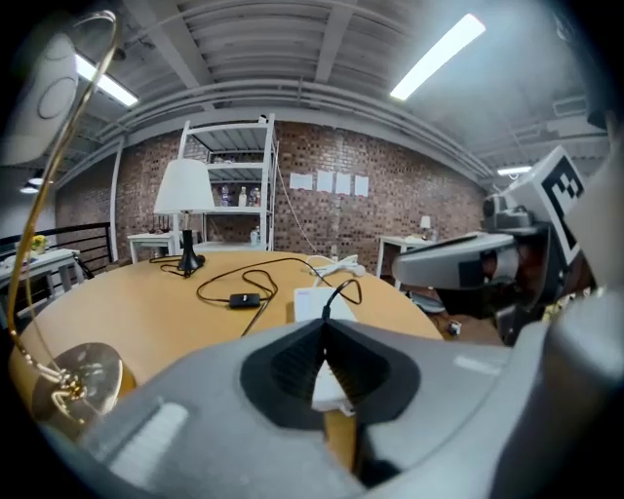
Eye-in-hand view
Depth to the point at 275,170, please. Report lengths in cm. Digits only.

161.6

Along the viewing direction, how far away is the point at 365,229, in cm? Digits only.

198.5

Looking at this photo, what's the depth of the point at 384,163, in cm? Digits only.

184.8

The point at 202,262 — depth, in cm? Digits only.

43.7

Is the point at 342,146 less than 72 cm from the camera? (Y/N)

N.

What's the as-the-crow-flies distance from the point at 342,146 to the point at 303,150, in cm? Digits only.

53.2

